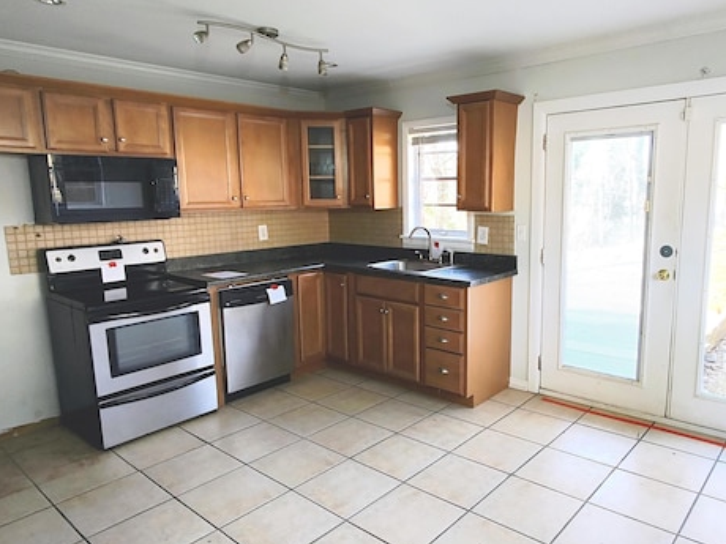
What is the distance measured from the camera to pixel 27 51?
11.3ft

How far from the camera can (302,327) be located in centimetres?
427

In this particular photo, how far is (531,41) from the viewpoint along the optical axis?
3.27 metres

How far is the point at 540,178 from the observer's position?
3.55 metres

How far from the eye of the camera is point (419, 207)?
14.7 ft

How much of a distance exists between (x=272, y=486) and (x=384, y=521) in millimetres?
666

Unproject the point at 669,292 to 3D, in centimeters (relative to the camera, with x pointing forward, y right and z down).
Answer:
(306, 190, 13)

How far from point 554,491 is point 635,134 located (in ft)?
7.14

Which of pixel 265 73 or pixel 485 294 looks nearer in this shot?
pixel 485 294

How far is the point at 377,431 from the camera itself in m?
3.29

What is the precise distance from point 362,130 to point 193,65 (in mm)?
1323

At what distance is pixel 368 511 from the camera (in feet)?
8.04

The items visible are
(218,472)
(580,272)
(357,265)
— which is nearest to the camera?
(218,472)

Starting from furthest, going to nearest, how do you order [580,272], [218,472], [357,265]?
[357,265]
[580,272]
[218,472]

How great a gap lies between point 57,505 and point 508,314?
9.64 ft

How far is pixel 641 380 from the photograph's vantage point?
10.6 feet

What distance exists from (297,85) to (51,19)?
2.10 meters

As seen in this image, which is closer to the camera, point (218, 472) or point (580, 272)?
point (218, 472)

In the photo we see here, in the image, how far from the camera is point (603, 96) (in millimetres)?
3196

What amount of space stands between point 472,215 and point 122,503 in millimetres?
2900

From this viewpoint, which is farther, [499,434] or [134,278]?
[134,278]

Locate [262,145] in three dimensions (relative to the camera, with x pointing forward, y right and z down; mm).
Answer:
(4276, -783, -1002)

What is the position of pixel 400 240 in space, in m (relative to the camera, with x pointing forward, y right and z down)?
(4.57, 0.34, -0.27)
